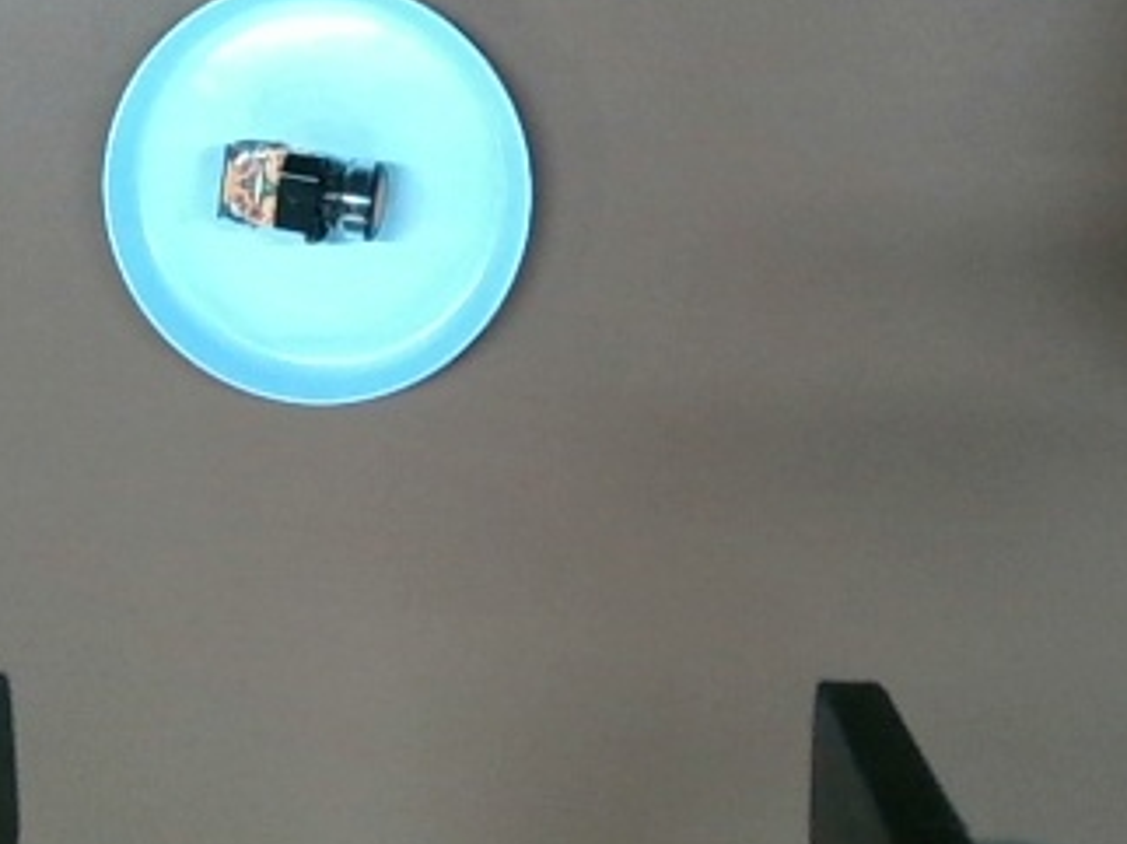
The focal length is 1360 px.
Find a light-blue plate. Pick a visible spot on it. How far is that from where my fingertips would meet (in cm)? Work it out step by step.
Where the fingertips would meet: at (412, 755), depth ≈ 16.4 cm
Light-blue plate: at (334, 68), depth ≈ 59.5 cm
Ahead = object depth - fingertip depth = 59.5 - 16.4 = 43.1 cm
Right of the fingertips ≈ -6.1 cm
Down from the fingertips ≈ -13.8 cm
Distance = √(ahead² + right² + down²) = √(43.1² + (-6.1)² + (-13.8)²) = 45.7 cm
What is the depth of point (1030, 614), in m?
0.62
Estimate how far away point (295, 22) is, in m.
0.59
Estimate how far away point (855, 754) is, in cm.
13.1
